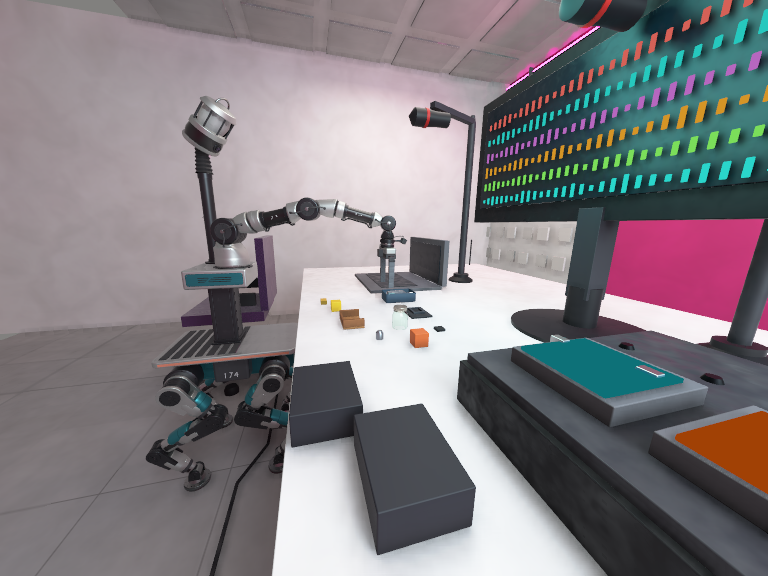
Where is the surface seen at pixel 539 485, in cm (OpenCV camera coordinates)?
(21.1, 26.8, 36.7)

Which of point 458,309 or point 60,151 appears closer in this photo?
point 458,309

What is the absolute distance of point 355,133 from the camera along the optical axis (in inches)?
126.11

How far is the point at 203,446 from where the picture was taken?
54.83 inches

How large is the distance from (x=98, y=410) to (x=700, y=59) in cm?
294.8

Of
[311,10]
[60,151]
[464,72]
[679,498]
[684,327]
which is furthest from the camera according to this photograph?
[464,72]

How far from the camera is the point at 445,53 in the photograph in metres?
2.921

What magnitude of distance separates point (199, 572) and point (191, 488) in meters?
0.347

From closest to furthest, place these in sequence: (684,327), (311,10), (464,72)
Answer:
(684,327)
(311,10)
(464,72)

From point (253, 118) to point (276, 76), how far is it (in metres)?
0.501

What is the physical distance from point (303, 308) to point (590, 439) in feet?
3.452

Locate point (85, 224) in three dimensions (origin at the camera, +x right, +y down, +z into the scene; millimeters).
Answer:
(-3010, -640, 2732)

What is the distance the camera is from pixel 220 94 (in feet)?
9.149

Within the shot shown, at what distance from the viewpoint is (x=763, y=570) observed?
0.201 meters

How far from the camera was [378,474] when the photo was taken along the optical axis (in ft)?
1.086

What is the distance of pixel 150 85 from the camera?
2.631 meters

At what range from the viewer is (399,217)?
11.692ft

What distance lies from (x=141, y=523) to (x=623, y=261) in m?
3.490

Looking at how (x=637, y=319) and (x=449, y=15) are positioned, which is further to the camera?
(x=449, y=15)

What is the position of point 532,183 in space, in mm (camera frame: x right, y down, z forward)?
(594, -418, 1084)

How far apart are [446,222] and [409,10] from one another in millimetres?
2153

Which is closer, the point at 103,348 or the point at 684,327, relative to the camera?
the point at 684,327

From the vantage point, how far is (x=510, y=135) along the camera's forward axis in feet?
3.895
